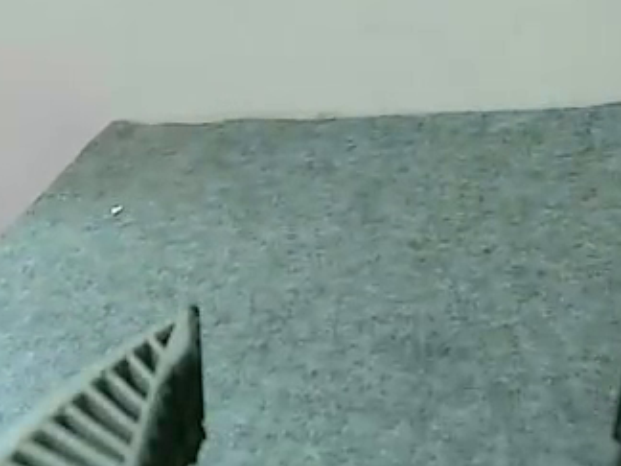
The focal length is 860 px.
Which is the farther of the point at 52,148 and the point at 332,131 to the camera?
the point at 52,148

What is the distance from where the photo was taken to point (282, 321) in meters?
0.410

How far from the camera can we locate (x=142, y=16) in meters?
0.571

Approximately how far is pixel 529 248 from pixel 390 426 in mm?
114

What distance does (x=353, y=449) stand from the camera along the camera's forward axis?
33.5 centimetres

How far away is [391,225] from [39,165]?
38.4 centimetres

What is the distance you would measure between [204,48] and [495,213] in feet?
0.796

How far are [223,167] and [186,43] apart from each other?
0.093 metres

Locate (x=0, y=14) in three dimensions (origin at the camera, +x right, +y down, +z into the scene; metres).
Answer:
(-0.227, -0.160, 0.624)

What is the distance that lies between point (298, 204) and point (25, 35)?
0.277 metres

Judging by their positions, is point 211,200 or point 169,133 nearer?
point 211,200

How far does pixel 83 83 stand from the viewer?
63.2 cm

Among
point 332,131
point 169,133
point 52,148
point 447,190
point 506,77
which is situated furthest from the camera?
point 52,148

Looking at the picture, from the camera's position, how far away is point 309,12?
51.9 cm

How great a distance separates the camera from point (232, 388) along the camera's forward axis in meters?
0.381

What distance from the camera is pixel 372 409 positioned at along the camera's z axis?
34.8 cm

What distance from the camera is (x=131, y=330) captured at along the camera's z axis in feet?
1.420

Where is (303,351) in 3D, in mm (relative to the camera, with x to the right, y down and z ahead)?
(-3, 52, 387)

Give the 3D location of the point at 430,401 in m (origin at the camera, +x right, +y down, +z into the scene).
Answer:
(0.047, 0.065, 0.343)

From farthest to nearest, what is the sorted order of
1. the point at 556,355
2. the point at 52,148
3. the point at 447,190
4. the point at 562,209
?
the point at 52,148 → the point at 447,190 → the point at 562,209 → the point at 556,355

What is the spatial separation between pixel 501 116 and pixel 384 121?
74mm

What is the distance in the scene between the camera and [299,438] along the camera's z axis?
0.347 metres

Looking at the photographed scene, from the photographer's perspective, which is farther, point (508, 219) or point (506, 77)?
point (506, 77)
